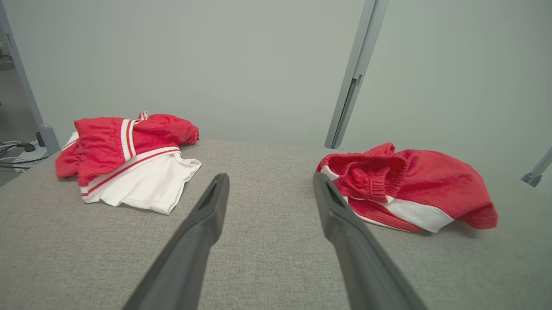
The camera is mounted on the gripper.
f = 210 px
(1) How far away does the spot at pixel x=315, y=14 sit from the point where this was shot?
Solution: approx. 0.582m
(2) Range to the spot at pixel x=359, y=182?
Solution: approx. 0.281m
(3) Is the spot at pixel x=283, y=217 or the spot at pixel x=329, y=134 the nearer one?
Solution: the spot at pixel x=283, y=217
(4) Which is at less depth: the spot at pixel x=56, y=96 or the spot at pixel x=508, y=97?
Solution: the spot at pixel x=56, y=96
(5) At what distance from the camera does the spot at pixel x=495, y=25 appear?
Solution: approx. 0.622m
(6) Between the spot at pixel x=315, y=14 and the spot at pixel x=495, y=25, what's the distance?
Solution: approx. 0.587m
(7) So how far is the spot at pixel x=508, y=97 from the spot at pixel x=56, y=96?
Solution: approx. 1.559m
